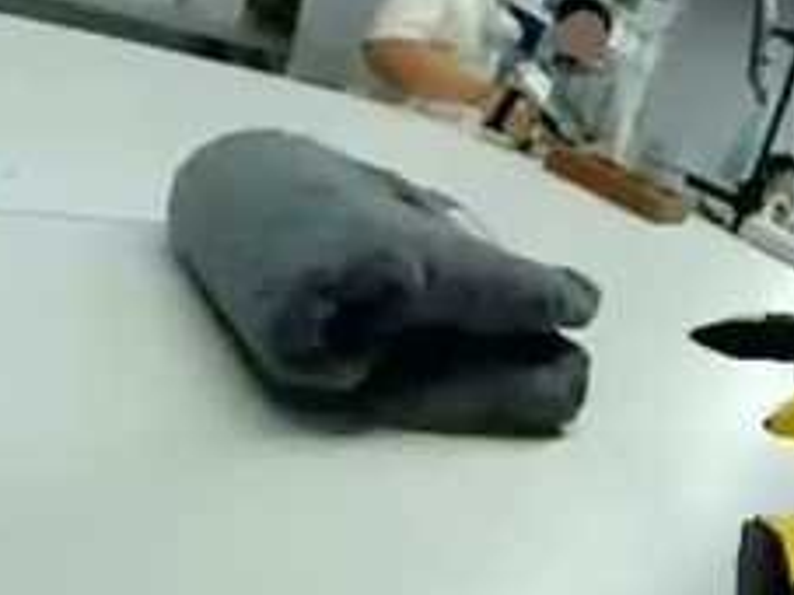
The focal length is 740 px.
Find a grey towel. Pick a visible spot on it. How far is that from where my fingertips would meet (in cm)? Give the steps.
Where the fingertips would meet: pixel (290, 491), depth: about 12.4 cm
Grey towel: pixel (379, 313), depth: about 26.2 cm
Forward = object depth - fingertip depth = 26.2 - 12.4 = 13.8 cm
Right of the fingertips: about 2.9 cm
Down from the fingertips: about -1.2 cm
Total distance = sqrt(forward^2 + right^2 + down^2) = sqrt(13.8^2 + 2.9^2 + (-1.2)^2) = 14.2 cm
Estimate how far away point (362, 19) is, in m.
1.81
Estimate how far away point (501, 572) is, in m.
0.22
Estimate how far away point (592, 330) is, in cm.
50.7
